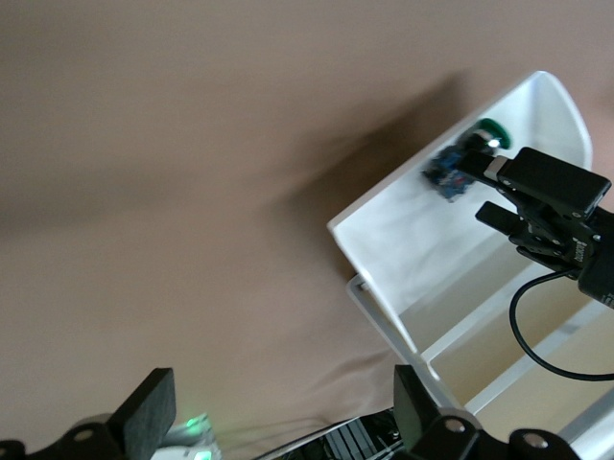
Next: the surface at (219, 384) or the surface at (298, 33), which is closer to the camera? the surface at (298, 33)
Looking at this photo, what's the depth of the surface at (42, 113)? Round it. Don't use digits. twenty-seven centimetres
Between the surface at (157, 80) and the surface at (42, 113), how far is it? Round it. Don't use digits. eight centimetres
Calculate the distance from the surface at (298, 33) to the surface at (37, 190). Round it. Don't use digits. twenty-five centimetres
